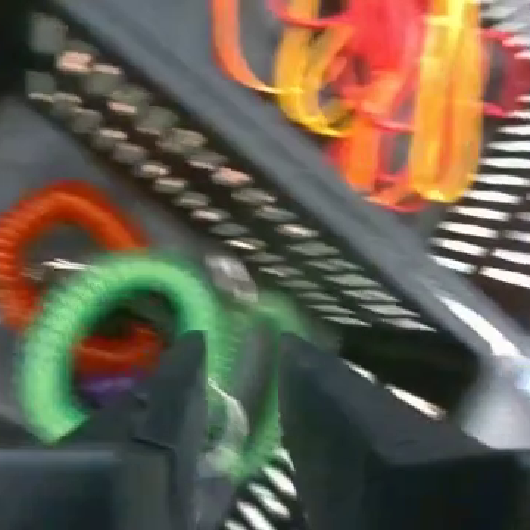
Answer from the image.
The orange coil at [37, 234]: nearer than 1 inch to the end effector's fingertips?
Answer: no
